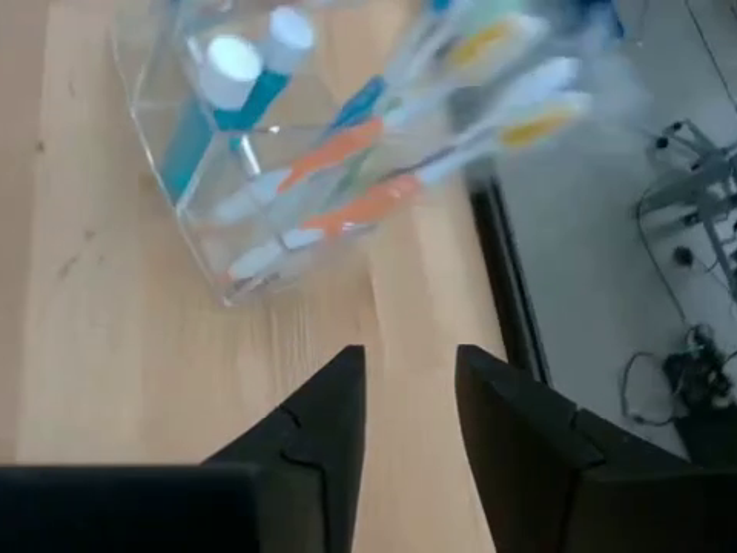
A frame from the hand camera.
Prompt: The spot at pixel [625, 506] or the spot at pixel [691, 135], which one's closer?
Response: the spot at pixel [625, 506]

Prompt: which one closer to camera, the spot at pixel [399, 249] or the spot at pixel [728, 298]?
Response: the spot at pixel [399, 249]

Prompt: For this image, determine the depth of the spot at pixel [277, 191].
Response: 0.221 m

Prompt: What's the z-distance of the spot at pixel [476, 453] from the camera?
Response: 0.092 m

